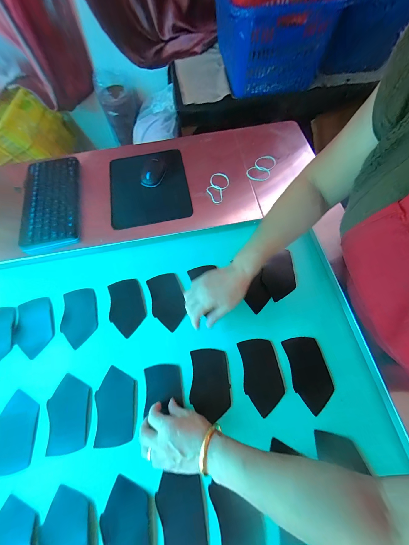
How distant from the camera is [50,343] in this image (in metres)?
0.460

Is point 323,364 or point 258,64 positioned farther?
point 258,64

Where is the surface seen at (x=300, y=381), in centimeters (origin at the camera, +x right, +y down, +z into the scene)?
(18.4, 21.0, 41.1)

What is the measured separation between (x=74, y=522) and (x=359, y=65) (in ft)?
5.198

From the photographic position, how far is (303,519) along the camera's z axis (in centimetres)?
22.2

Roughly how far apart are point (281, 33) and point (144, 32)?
107.5cm

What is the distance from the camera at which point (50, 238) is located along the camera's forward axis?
1.666 ft

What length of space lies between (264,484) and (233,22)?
3.717 ft

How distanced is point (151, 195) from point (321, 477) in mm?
622

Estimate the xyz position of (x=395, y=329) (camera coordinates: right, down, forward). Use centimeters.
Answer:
(18.4, 5.5, 20.5)

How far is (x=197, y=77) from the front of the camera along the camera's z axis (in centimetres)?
96.3

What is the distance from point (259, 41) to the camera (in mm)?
716

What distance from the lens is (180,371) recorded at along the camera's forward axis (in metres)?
0.433

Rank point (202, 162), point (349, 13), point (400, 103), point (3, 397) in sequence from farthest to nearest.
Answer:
1. point (349, 13)
2. point (202, 162)
3. point (3, 397)
4. point (400, 103)

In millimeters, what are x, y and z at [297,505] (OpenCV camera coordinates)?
(100, 252, 230)

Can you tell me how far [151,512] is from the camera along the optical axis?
34.8 cm

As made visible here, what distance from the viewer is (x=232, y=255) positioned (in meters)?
0.559

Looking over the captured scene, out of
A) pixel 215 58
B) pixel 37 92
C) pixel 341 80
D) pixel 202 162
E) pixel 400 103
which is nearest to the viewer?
pixel 400 103

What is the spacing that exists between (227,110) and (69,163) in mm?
710

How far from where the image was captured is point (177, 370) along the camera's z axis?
0.434 m

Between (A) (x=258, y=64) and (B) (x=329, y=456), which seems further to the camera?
(A) (x=258, y=64)

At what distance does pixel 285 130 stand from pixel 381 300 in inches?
24.35

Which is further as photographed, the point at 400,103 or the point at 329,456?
the point at 329,456
